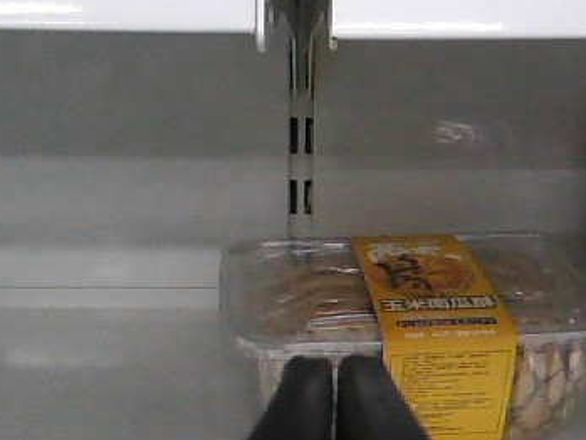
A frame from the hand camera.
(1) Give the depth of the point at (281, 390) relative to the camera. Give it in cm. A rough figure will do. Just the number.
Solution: 10
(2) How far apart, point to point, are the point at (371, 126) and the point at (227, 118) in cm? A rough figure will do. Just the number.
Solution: 11
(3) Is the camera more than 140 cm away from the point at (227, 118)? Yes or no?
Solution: no
